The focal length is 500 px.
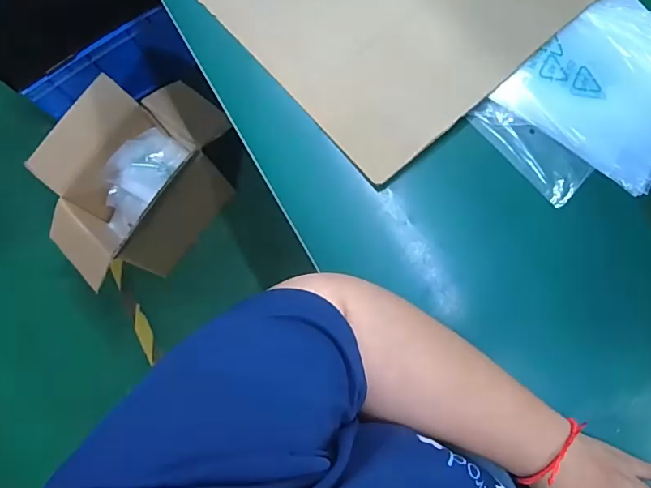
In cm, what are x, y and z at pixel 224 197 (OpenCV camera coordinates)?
(-23.4, -10.7, 114.0)

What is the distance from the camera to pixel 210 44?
475mm

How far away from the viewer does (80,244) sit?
3.205 ft

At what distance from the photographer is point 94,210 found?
1115 mm

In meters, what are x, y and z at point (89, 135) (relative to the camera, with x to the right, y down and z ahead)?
(-0.515, -0.232, 0.987)

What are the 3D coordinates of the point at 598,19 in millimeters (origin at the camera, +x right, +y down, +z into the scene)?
(289, -219, 419)

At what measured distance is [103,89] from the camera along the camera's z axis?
966 millimetres

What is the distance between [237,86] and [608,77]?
36.6 cm

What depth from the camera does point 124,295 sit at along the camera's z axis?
1209mm

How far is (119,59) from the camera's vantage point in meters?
1.112

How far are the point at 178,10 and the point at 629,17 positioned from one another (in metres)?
0.499

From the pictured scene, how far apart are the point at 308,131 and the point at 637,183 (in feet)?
1.008

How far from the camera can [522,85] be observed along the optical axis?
418 mm

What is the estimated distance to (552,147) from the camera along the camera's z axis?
1.344 feet

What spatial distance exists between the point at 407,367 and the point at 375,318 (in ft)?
0.130

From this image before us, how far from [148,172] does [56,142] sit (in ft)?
0.834

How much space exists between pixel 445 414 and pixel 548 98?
0.292m

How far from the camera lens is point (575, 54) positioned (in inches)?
16.36
